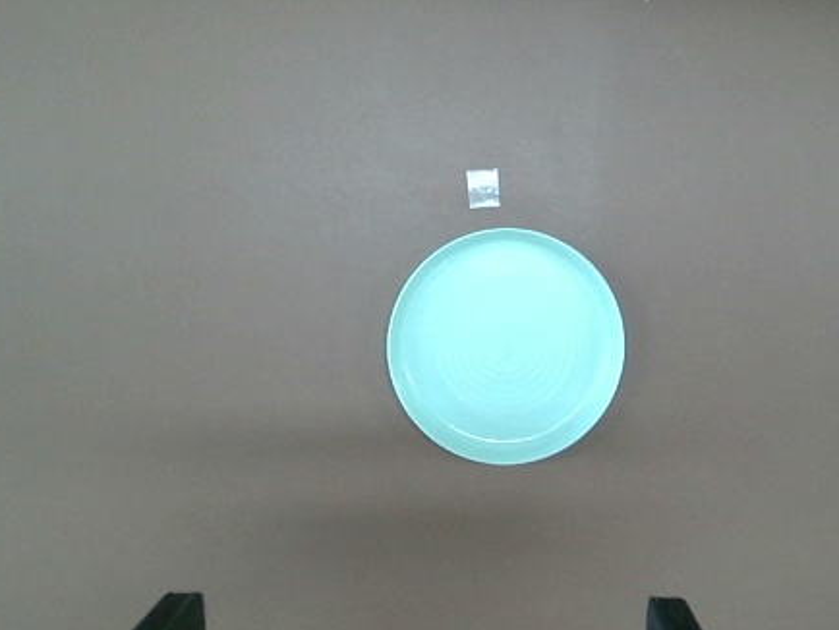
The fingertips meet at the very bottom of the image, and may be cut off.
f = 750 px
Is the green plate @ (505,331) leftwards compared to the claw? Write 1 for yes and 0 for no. 0
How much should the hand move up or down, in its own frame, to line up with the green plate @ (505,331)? 24 mm up
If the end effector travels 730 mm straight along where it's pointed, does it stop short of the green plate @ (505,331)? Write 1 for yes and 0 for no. 0
